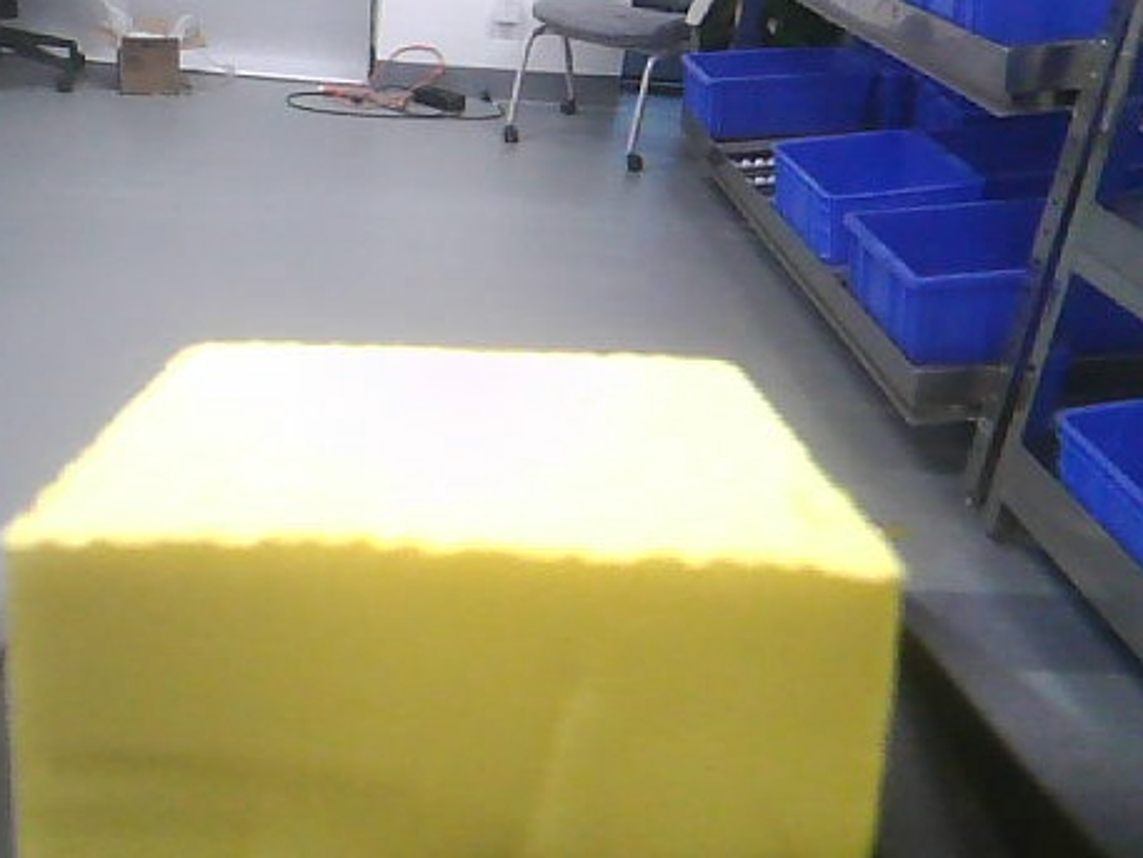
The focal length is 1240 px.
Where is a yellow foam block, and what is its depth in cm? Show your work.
Pixel: (451, 654)
Opposite edges: (8, 659), (896, 659)
Span in pixels = 896 - 8 = 888 px
Actual span ≈ 5.3 cm
Depth = focal length * actual span / span in pixels = 1240 * 5.3 / 888 = 7.4 cm
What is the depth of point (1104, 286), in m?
1.72
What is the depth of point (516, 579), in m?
0.07
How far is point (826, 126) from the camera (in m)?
3.30
